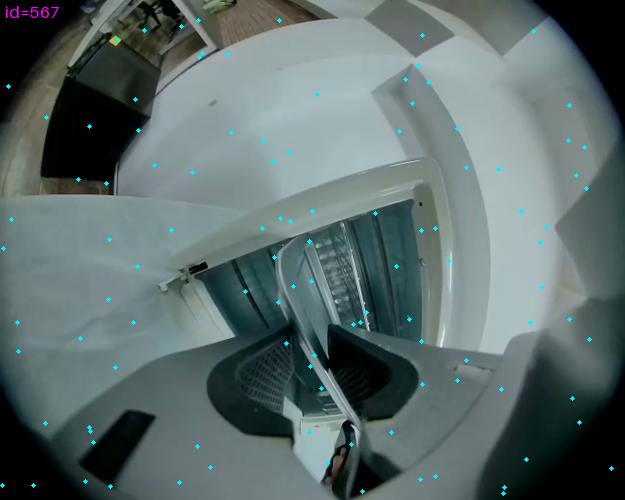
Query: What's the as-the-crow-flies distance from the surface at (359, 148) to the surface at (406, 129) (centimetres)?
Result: ~23.2cm
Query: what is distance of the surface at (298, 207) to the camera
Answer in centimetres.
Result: ~9.9cm
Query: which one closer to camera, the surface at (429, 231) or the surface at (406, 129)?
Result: The surface at (429, 231)
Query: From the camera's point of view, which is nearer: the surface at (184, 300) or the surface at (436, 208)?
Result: The surface at (436, 208)
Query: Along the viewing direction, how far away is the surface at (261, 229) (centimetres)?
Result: ~10.4cm
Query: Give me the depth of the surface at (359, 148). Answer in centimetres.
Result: ~44.2cm
